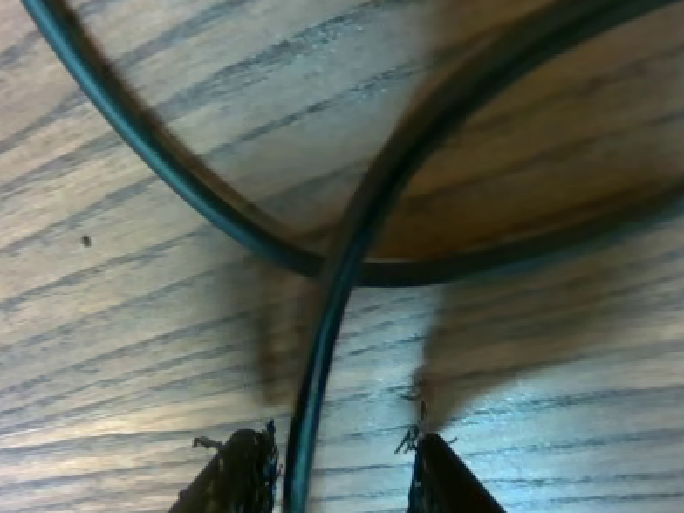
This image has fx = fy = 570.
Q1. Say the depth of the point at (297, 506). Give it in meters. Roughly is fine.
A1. 0.11

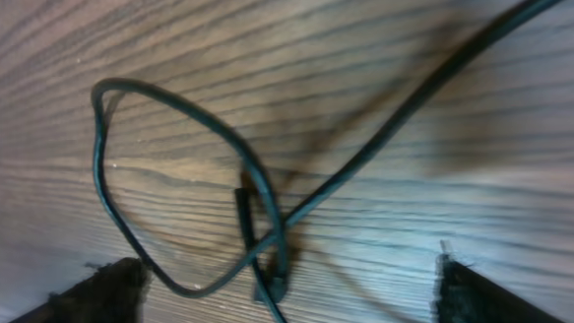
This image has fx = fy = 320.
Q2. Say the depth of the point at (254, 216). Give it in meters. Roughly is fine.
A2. 0.16

